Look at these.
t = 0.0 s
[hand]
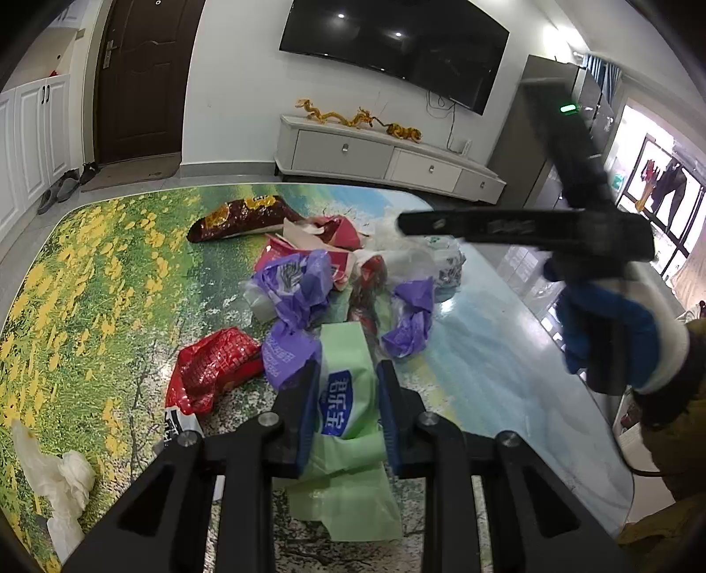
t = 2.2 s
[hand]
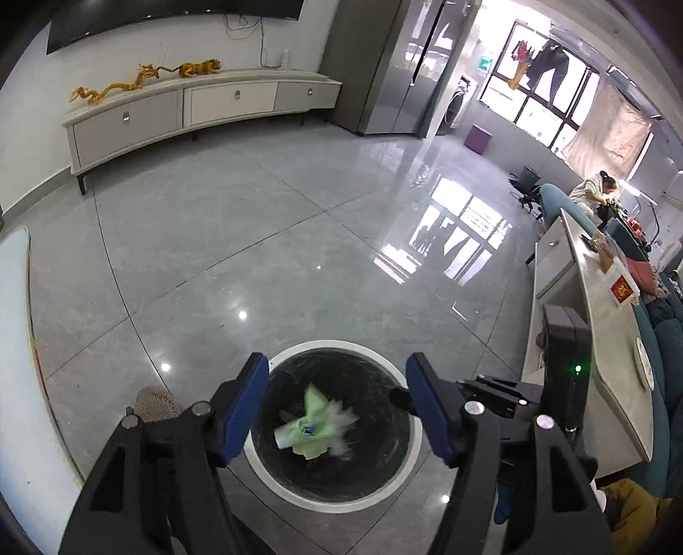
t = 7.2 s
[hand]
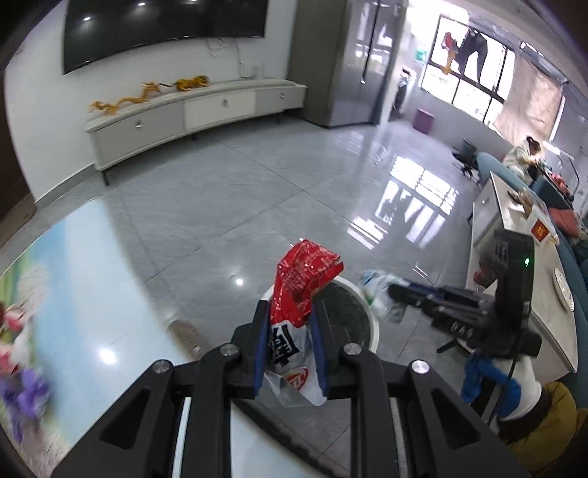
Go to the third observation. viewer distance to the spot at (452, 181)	1721 mm
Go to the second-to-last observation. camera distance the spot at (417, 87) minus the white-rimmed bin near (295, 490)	1410 mm
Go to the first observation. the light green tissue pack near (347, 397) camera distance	106 mm
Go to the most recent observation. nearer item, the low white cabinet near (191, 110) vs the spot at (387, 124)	the low white cabinet near (191, 110)
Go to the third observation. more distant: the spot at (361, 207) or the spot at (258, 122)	the spot at (258, 122)
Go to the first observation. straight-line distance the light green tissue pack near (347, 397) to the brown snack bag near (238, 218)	195 mm
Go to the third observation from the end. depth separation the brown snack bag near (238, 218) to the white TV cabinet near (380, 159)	1232 mm
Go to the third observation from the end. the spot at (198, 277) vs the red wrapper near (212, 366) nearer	the red wrapper near (212, 366)
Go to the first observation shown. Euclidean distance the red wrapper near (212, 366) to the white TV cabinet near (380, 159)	1608 mm
